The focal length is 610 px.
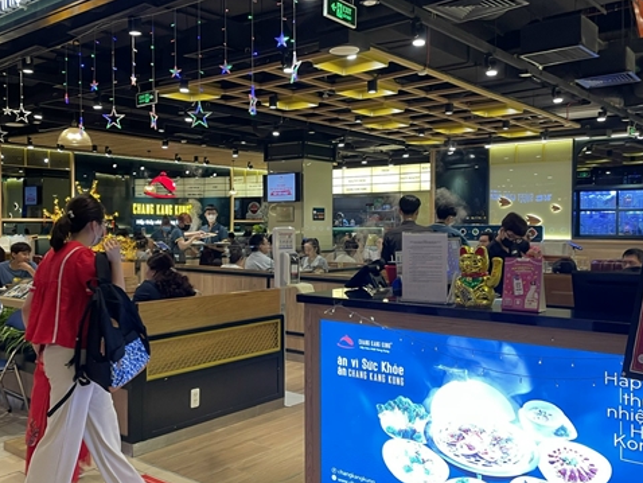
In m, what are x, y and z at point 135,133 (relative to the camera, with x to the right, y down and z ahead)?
(-4.12, -2.38, 13.16)

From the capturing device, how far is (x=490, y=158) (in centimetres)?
1482

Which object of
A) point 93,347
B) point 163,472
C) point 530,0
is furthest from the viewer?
point 530,0

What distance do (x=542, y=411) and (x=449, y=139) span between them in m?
11.3

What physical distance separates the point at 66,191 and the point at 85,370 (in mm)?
14800

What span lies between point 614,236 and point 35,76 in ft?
37.9

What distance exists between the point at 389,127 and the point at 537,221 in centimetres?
493

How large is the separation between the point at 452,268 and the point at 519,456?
0.87 meters

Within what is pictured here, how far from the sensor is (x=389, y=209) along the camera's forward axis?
15.8 metres

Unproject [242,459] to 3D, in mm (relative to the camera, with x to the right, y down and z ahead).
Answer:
(-529, 1459, 4051)

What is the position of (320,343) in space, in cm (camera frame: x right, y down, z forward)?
(-1, 54, 323)

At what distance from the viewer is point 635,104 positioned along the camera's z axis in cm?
980

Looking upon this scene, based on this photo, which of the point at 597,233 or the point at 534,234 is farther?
the point at 597,233

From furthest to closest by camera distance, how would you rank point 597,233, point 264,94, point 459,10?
point 597,233 → point 264,94 → point 459,10

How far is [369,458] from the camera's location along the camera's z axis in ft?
9.91

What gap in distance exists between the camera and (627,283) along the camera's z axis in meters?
2.53

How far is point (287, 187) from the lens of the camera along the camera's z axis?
495 inches

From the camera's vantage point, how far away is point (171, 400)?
4.28 metres

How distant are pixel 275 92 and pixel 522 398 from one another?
21.0 ft

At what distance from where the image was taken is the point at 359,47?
19.6 feet

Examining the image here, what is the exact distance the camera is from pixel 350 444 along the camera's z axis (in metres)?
3.09

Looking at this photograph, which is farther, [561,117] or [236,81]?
[561,117]

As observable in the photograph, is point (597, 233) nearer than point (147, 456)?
No
